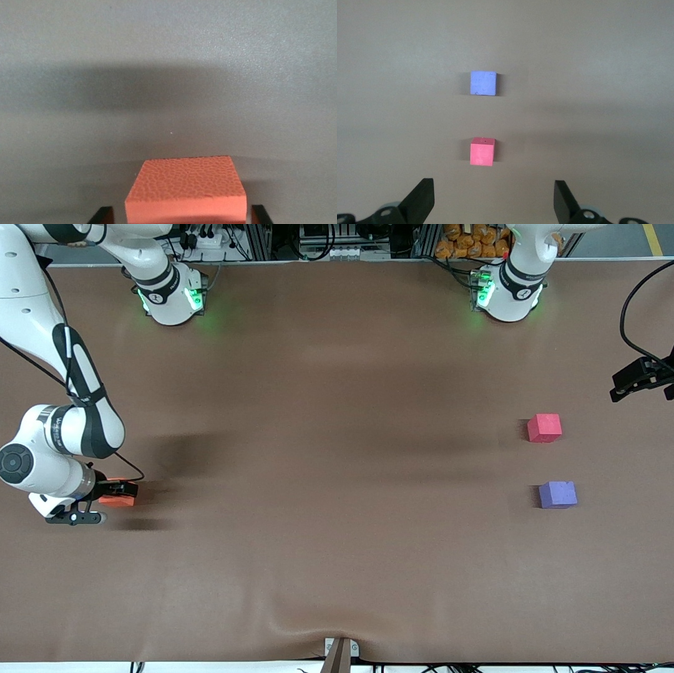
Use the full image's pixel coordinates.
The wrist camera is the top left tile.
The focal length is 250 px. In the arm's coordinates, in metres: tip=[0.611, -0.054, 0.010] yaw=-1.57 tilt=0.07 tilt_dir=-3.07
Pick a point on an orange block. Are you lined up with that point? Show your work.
Orange block: pixel (185, 200)
Going straight down, the gripper lands at: (183, 214)
Offset right in the image ≈ 0.004 m
Offset up in the image ≈ 0.030 m
Image right, in the arm's axes = (cos(yaw), sin(yaw)) = (cos(-1.57), sin(-1.57)) = (0.001, -1.000)
Image up, in the arm's axes = (-sin(yaw), cos(yaw)) = (1.000, 0.001)
Move = offset right × image right + offset up × image up = 0.004 × (0.001, -1.000) + 0.030 × (1.000, 0.001) = (0.030, -0.004) m
Target = tip + move = (0.611, -0.054) + (0.030, -0.004) = (0.641, -0.058) m
Length of the move = √(0.030² + (-0.004)²) = 0.030 m
Lined up (within 0.02 m)? 0.030 ≥ 0.02, so no
